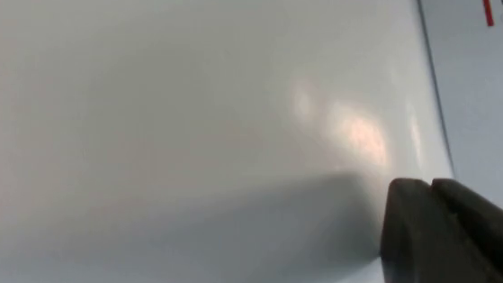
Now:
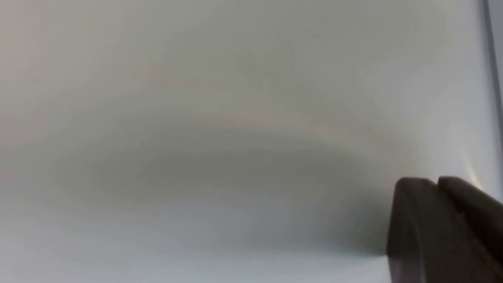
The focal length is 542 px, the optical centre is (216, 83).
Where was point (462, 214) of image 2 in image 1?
on the gripper
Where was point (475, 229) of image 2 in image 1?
on the gripper
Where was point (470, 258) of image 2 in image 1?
on the gripper
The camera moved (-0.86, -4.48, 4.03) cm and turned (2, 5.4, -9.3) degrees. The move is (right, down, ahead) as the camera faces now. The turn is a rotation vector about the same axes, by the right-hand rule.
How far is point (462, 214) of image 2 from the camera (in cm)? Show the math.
Same point in image 1: it moves with the camera, so can't triangulate
Depth by eye: about 9.4 cm
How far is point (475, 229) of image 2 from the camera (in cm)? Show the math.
Same point in image 1: it moves with the camera, so can't triangulate
Depth by eye: about 9.0 cm
